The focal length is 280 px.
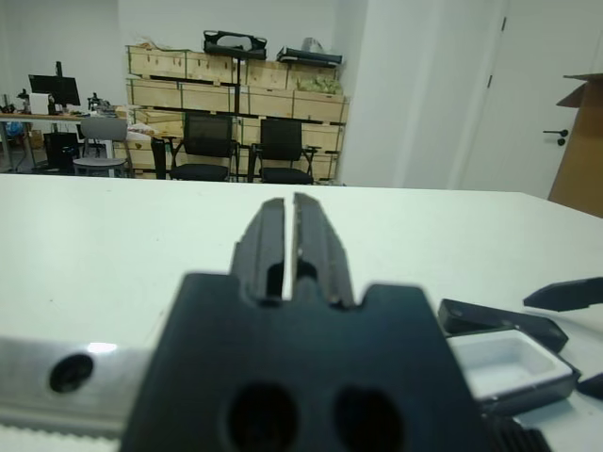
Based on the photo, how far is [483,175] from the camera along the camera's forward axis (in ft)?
7.98

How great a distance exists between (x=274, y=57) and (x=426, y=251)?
119.05 inches

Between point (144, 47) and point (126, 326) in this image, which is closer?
point (126, 326)

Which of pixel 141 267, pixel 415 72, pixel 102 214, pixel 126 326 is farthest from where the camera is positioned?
pixel 415 72

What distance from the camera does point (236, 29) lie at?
9.144ft

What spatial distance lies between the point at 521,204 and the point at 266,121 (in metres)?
2.34

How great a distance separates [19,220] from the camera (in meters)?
0.35

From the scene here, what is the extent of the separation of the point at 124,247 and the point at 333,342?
32.4 cm

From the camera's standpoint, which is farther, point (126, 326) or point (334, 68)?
point (334, 68)

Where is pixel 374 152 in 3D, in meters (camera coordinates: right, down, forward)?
(0.899, -0.758, 2.793)

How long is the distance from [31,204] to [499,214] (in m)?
0.85

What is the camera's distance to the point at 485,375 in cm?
17.8

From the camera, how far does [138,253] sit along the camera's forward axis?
0.30 meters

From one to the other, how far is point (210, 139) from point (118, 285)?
8.023 feet

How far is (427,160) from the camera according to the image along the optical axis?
2703 millimetres

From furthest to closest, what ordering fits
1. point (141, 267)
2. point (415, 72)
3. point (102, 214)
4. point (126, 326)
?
point (415, 72) > point (102, 214) > point (141, 267) > point (126, 326)

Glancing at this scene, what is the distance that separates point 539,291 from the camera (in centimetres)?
25.3

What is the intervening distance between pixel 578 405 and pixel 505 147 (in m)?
2.72

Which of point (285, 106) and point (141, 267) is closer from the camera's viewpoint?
point (141, 267)

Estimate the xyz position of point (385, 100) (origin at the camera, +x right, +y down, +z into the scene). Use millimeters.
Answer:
(942, -1190, 2598)

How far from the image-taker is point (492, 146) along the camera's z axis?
2.35m

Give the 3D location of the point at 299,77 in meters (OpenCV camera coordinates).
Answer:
(0.139, -1.475, 2.734)

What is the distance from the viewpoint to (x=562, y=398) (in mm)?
166
